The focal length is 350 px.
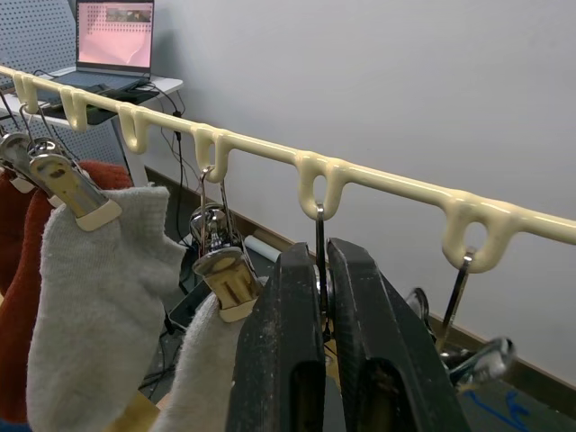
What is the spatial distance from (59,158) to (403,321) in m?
0.17

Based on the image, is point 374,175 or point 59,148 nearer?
point 374,175

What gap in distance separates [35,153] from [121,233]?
57 mm

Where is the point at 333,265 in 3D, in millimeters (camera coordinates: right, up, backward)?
(11, -13, -91)

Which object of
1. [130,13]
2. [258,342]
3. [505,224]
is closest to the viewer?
[258,342]

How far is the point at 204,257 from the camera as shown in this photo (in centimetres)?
12.2

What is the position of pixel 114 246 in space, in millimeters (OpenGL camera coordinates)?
(-97, -18, -193)

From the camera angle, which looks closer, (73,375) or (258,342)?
(258,342)

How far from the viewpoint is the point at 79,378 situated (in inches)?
7.84

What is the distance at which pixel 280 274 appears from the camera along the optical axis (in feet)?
0.26

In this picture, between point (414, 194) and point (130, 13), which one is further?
point (130, 13)

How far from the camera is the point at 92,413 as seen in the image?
0.699 feet

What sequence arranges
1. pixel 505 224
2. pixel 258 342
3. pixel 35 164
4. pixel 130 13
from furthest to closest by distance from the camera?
1. pixel 130 13
2. pixel 35 164
3. pixel 505 224
4. pixel 258 342

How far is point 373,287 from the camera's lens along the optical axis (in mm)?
75

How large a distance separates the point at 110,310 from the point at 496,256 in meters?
0.19

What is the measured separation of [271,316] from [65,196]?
0.15 meters

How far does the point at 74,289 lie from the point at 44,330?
0.03 metres

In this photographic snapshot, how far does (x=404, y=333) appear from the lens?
0.214ft

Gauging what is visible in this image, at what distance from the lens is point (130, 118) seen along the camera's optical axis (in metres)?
0.16

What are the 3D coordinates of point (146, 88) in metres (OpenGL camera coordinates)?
(-0.436, 0.378, -1.061)

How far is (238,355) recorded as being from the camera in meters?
0.06

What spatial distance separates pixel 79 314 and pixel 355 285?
0.568ft

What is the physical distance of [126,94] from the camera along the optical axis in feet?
3.27
